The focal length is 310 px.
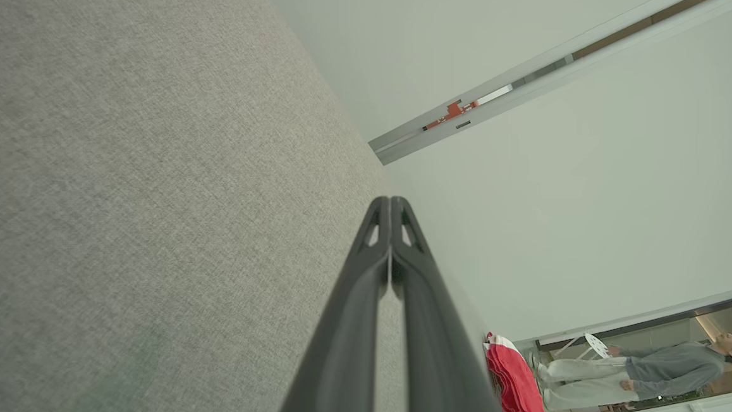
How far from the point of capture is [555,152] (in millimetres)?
729

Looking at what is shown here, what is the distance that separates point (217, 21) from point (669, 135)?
0.932 metres

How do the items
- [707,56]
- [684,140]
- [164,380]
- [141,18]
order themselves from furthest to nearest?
[684,140]
[707,56]
[141,18]
[164,380]

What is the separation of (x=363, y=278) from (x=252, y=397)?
157 millimetres

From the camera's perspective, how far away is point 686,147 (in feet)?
2.193

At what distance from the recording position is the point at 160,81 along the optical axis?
19.2cm

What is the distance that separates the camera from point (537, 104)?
671mm

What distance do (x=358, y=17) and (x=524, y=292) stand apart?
971 mm

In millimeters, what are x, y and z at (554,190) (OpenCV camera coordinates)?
(499, -41, 789)

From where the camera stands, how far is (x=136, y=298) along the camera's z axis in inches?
5.89

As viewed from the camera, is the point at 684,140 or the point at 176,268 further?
the point at 684,140

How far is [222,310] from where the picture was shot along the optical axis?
0.182 metres

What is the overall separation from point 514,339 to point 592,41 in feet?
3.441

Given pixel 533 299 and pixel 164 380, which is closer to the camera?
pixel 164 380

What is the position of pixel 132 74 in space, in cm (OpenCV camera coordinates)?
(-13.6, -7.7, 17.8)

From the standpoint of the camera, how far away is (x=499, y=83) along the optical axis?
666 mm

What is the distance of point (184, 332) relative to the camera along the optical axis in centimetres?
16.2

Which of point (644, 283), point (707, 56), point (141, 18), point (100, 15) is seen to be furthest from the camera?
point (644, 283)

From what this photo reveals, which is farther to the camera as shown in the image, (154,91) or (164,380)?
(154,91)

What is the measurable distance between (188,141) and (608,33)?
77.9 cm

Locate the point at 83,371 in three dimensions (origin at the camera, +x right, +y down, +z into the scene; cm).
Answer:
(-11.5, 6.7, 12.8)

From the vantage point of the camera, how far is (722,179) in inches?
27.38

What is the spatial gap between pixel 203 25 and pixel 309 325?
24.8cm
